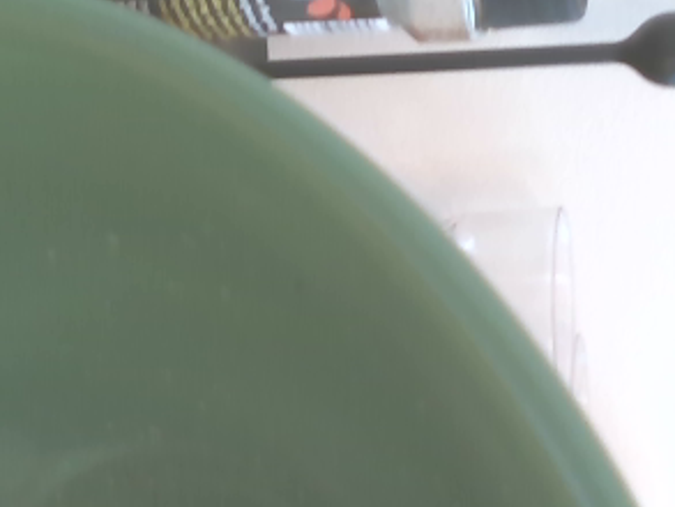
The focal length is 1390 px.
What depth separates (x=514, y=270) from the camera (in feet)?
1.961

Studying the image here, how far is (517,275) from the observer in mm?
597

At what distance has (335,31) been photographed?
1.187ft

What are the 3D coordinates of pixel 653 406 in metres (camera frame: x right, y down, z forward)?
(0.144, 0.069, 0.659)

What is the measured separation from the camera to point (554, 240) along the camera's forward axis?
592 millimetres

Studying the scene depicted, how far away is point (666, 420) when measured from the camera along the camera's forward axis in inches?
25.99

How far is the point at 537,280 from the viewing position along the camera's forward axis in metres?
0.594

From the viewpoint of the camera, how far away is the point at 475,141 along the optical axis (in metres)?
0.613

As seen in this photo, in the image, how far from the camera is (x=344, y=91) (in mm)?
609

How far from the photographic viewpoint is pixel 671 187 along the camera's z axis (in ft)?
1.992

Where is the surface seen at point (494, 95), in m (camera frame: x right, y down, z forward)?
(0.067, -0.068, 0.602)

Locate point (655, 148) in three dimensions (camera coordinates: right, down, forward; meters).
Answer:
(0.134, -0.045, 0.601)
